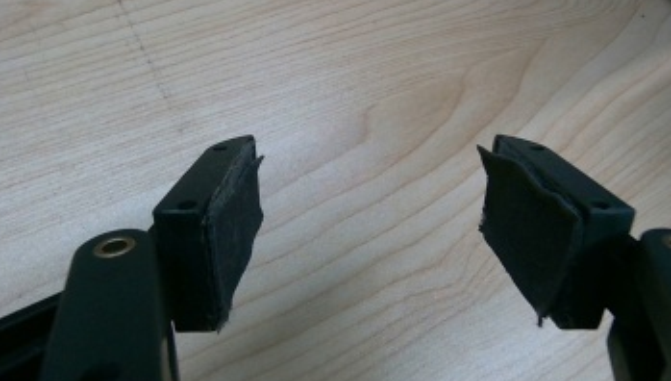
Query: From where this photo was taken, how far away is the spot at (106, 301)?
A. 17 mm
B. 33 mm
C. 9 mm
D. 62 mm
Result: D
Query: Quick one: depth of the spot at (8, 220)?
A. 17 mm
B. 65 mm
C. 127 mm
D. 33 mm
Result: C
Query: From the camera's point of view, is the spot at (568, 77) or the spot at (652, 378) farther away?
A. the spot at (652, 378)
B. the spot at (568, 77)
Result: B
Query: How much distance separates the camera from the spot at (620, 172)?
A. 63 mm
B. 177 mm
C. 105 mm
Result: B
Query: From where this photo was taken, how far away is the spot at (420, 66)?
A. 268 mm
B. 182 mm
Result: B
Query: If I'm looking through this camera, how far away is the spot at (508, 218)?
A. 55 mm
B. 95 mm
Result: B
